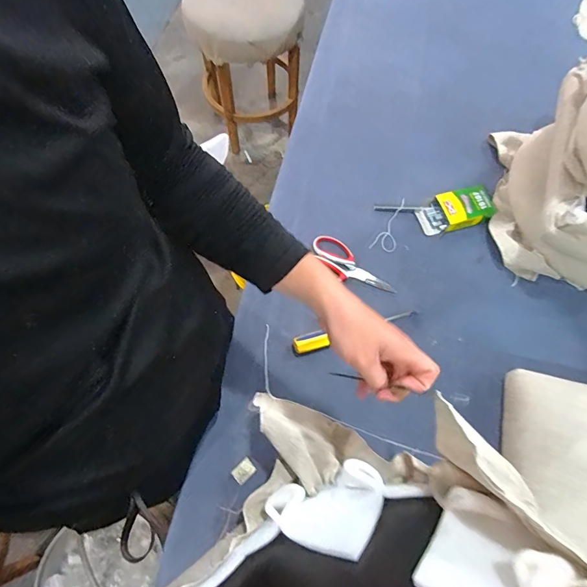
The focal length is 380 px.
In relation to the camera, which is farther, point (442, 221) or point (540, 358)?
point (442, 221)

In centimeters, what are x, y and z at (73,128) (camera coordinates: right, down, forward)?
(-12.8, -9.6, 22.1)

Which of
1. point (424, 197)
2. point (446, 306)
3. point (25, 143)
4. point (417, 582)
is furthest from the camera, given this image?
point (424, 197)

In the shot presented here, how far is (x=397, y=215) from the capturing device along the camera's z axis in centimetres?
83.0

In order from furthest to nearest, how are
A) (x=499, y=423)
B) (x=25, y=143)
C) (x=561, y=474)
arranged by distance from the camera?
1. (x=499, y=423)
2. (x=561, y=474)
3. (x=25, y=143)

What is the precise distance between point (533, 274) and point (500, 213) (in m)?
0.155

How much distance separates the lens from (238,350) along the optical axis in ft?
2.278

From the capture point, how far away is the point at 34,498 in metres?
0.309

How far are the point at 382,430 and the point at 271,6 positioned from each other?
5.028 ft

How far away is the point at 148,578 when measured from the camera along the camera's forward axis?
0.935 m

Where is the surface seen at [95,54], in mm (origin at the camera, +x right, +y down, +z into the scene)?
(-123, -148, 236)

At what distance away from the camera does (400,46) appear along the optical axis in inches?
42.44

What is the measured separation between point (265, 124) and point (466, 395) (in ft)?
5.425

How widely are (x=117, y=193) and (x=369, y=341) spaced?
273 millimetres

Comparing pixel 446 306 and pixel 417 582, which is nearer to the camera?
pixel 417 582

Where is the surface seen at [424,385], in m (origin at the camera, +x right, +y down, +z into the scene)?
(0.146, 0.102, 0.421)

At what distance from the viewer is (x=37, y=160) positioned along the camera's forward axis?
0.675ft

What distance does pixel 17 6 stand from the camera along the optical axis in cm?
19.5

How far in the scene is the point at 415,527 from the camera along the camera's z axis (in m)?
0.486

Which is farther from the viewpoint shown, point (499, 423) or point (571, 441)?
point (499, 423)

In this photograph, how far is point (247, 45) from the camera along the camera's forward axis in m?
1.337

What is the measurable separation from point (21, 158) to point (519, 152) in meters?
0.996

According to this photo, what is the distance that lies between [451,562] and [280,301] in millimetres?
472
